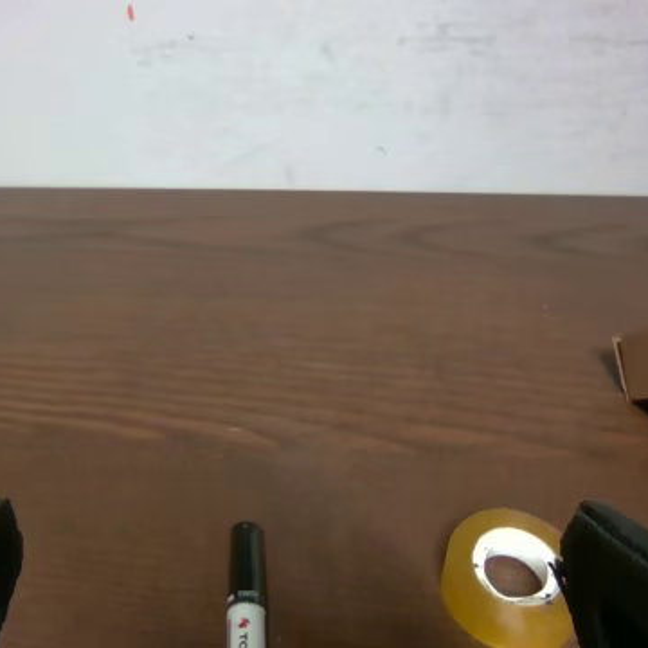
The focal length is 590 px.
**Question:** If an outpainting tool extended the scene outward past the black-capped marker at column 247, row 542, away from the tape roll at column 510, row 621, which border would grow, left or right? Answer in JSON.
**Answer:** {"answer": "left"}

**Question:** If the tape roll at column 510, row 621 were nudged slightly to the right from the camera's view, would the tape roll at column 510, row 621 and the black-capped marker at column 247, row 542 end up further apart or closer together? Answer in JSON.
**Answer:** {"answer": "further apart"}

